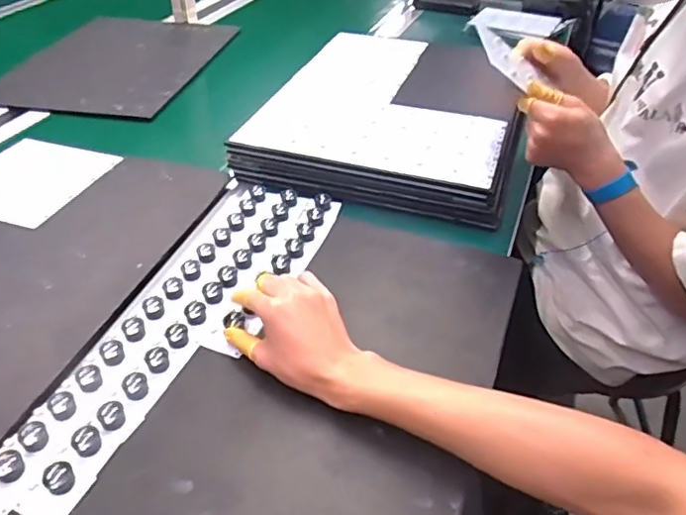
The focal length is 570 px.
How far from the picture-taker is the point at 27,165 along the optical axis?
2.652 feet

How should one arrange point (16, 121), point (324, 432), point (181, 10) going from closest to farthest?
point (324, 432)
point (16, 121)
point (181, 10)

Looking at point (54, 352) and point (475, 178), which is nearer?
point (54, 352)

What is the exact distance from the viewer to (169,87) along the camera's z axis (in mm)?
1028

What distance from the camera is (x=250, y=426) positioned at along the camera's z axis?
493mm

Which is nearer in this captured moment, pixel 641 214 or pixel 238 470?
pixel 238 470

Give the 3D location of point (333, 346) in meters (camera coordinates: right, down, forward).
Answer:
(-0.009, 0.078, 0.506)

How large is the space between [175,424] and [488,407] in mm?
262

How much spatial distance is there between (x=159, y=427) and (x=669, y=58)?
0.715 meters

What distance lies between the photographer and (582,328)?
810 mm

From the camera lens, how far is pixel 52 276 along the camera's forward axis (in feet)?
2.049

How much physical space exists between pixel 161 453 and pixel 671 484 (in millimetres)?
371

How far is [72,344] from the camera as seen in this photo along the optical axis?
0.549 m

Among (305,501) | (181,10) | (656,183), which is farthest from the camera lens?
(181,10)

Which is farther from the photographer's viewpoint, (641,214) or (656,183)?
(656,183)

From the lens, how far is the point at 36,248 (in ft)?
2.170

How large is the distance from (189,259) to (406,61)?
55.3cm

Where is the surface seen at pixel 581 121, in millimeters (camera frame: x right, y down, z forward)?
(254, -145, 625)

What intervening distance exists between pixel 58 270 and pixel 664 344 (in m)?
0.775

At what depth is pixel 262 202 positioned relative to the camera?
0.746 metres

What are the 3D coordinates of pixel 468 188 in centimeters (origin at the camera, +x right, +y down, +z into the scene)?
(15.1, -8.3, 69.8)

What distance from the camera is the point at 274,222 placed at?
708 millimetres

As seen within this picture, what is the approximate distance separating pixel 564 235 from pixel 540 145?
232 millimetres
